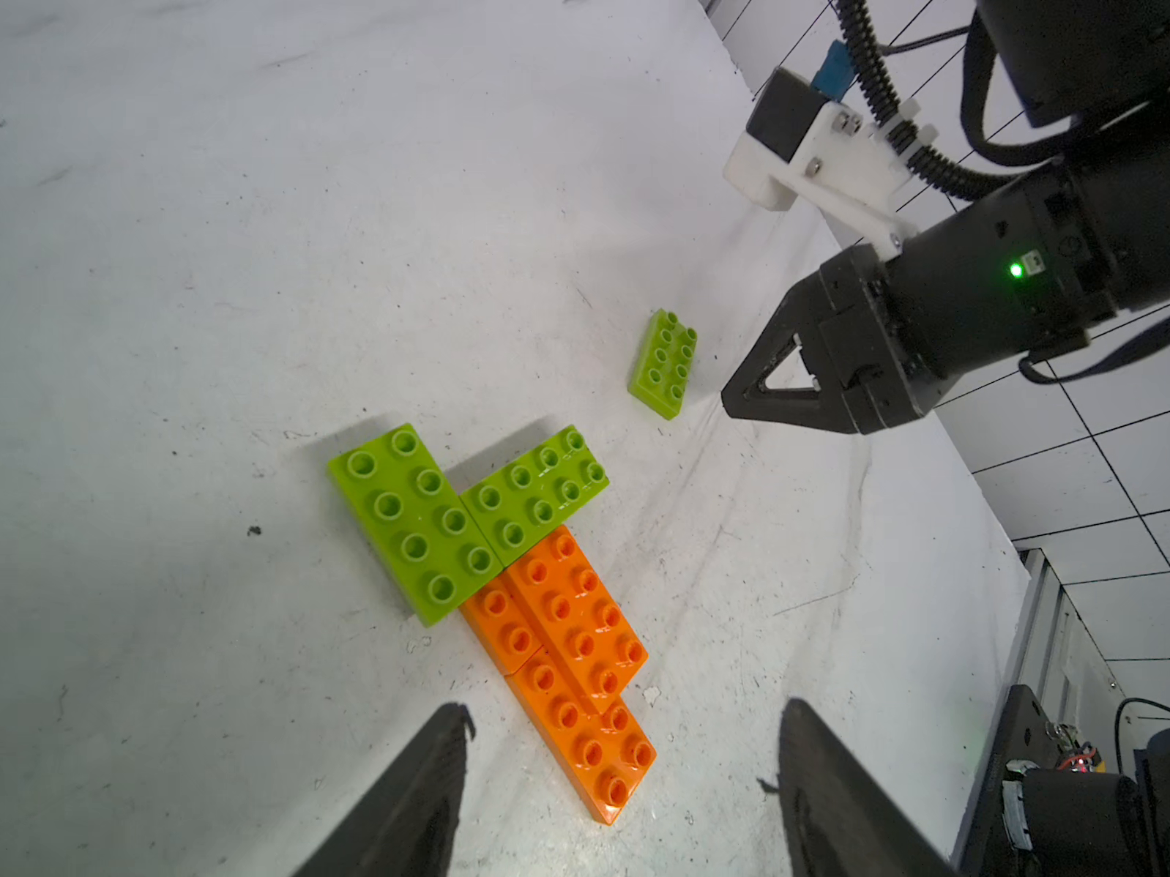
> Which way, left or right in the camera's view, would the green brick at (670, 340) move if kicked on the side turned toward the lime-green studded plastic brick at (430, 544)?
Right.
> Should the photographer's focus distance for the lime-green studded plastic brick at (430, 544) be set nearer or farther compared with that for the green brick at (670, 340)?
Nearer.
> A robot ignoring depth compares the image sizes of the green brick at (670, 340) and the lime-green studded plastic brick at (430, 544). Would it overestimate or underestimate the true size of the green brick at (670, 340) relative to the lime-green studded plastic brick at (430, 544)?
Underestimate.
> From the viewpoint of someone facing the lens, which side is the lime-green studded plastic brick at (430, 544) on when compared to the green brick at (670, 340), left or right?
Right.
